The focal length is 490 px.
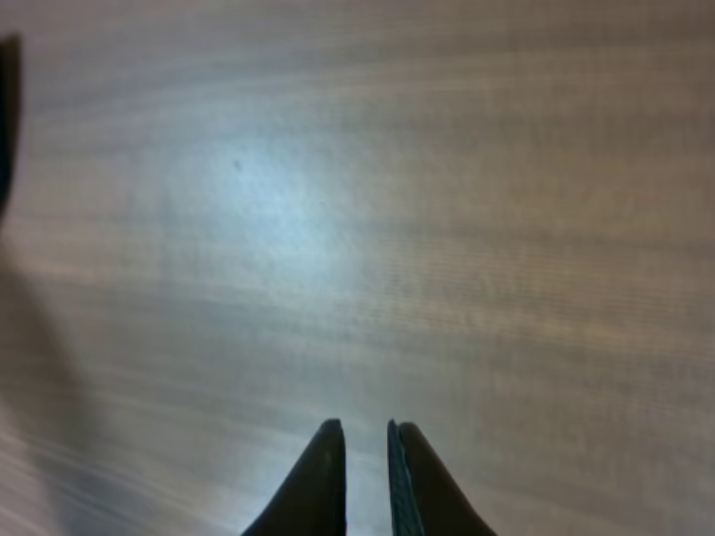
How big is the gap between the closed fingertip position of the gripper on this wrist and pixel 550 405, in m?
0.181

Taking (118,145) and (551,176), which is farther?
(118,145)

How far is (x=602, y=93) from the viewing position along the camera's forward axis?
0.236m

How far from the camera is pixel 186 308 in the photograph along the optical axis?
1.124 ft

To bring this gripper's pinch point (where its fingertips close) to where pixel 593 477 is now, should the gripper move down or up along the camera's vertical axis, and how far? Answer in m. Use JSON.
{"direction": "down", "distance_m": 0.070}

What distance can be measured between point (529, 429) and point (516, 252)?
0.305ft

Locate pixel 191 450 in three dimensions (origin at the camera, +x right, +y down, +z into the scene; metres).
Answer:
(-0.115, 0.127, 0.339)

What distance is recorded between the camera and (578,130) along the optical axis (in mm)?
241

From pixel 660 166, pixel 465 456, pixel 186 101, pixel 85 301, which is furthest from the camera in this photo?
pixel 85 301

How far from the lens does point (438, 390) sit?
0.881ft

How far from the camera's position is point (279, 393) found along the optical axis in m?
0.311

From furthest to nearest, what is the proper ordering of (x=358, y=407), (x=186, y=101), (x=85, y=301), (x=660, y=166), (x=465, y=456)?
(x=85, y=301)
(x=186, y=101)
(x=358, y=407)
(x=465, y=456)
(x=660, y=166)

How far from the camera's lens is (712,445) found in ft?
0.706

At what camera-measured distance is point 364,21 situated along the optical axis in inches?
11.43

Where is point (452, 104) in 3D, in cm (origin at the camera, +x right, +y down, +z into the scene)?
(5.3, -9.1, 26.8)

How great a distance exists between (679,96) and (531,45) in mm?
77

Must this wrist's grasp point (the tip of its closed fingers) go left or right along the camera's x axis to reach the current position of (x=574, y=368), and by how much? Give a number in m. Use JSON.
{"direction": "right", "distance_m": 0.106}

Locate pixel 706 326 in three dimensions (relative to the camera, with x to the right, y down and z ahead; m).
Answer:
(0.163, 0.027, 0.217)

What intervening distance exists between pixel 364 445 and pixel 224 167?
0.665 feet

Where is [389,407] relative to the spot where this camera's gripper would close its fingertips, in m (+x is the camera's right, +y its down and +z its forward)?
(0.015, 0.046, 0.185)

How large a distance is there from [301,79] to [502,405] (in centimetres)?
23.0

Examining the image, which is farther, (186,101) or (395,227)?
(186,101)

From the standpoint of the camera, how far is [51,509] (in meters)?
0.397

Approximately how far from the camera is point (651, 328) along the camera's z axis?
0.226 m

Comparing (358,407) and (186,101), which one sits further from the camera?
(186,101)

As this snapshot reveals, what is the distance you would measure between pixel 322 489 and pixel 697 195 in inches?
9.21

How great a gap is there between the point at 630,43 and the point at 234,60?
241mm
